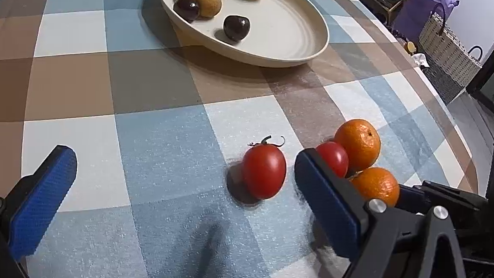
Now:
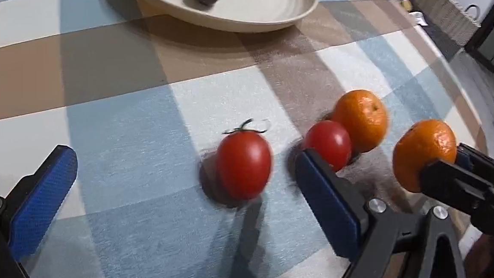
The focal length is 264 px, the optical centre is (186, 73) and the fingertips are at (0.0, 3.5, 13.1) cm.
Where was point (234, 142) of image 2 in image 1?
[257, 152]
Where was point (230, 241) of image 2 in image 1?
[249, 233]
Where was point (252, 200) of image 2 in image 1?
[269, 201]
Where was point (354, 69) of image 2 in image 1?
[355, 103]
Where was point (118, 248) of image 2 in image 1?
[158, 234]
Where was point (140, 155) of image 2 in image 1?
[178, 159]
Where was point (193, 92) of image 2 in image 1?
[222, 112]
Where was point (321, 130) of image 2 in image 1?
[325, 149]
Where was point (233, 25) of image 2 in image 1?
[257, 59]
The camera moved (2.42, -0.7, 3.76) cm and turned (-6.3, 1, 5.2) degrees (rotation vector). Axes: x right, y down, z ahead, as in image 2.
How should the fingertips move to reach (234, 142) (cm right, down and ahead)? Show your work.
Match in image 1: (257, 152)
Lens distortion: too large to triangulate
Estimated depth ≈ 13.8 cm
Right of the camera ≈ 2.6 cm
Down from the camera ≈ 3.8 cm
Offset = (right, down, depth) - fingertips = (2.6, 3.8, 13.8) - (0.0, 3.5, 13.1) = (2.6, 0.3, 0.7) cm
Between the fingers? maybe
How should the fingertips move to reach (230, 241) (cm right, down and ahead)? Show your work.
Match in image 1: (249, 233)
Lens distortion: significant, but it mostly cancels in the depth
Corrected for the turn = (249, 233) rotated by (6.3, -1, -5.2) degrees = (253, 189)
Parallax in y = 189 - 241 = -52 px
Pixels from centre = 189 - 73 = 116 px
Depth = (focal length · move down - pixels from centre · move ahead) / parallax = (264 · (-0.7) - 116 · 3.76) / (-52) = (-184.8 - 436.16) / (-52) = -620.96 / (-52) = 11.9 cm
Right of the camera ≈ 2.4 cm
Down from the camera ≈ 9.0 cm
Offset = (right, down, depth) - fingertips = (2.4, 9.0, 11.9) - (0.0, 3.5, 13.1) = (2.4, 5.5, -1.2) cm
Between the fingers? no
